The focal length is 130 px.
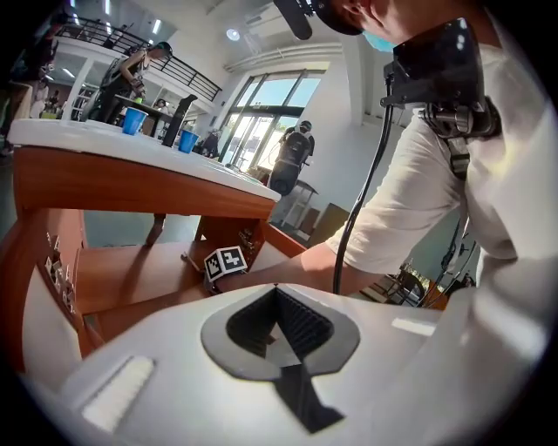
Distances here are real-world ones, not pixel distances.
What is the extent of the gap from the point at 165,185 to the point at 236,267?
22.8 cm

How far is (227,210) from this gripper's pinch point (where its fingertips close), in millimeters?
236

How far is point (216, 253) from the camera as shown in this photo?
0.959ft

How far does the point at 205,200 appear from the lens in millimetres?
239

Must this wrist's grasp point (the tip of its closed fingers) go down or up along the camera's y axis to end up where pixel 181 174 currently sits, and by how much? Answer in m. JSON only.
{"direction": "up", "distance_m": 0.127}

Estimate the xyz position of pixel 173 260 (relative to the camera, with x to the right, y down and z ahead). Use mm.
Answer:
(-356, 139, 384)

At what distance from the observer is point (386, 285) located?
5.533ft

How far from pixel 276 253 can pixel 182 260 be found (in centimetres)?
33.9

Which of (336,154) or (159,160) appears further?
(336,154)

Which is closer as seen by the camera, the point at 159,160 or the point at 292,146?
the point at 159,160

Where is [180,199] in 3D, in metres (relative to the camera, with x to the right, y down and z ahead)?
(-0.162, -0.035, 0.196)

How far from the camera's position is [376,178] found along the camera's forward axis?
1886 millimetres

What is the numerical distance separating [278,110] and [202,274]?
172.51 inches

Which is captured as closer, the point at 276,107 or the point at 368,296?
the point at 368,296

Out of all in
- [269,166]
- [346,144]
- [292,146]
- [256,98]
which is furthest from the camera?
[256,98]

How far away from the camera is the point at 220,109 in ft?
12.858

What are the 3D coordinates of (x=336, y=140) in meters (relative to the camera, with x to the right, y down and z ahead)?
(1.157, -1.532, 2.169)

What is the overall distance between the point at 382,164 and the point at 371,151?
0.991 feet

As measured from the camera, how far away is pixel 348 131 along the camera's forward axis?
2054 mm

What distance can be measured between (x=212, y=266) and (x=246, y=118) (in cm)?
506.2

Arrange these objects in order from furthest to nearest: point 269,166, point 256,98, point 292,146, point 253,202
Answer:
point 256,98
point 269,166
point 292,146
point 253,202

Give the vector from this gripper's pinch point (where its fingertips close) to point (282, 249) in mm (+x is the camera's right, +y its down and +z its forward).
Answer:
(12, 40, 303)

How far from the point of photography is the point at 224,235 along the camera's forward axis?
0.551 m

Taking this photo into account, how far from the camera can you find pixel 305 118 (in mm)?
2444

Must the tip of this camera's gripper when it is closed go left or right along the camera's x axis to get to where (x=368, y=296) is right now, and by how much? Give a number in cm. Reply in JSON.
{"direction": "right", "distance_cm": 142.8}

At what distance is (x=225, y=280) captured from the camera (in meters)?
0.282

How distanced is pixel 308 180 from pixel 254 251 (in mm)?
2262
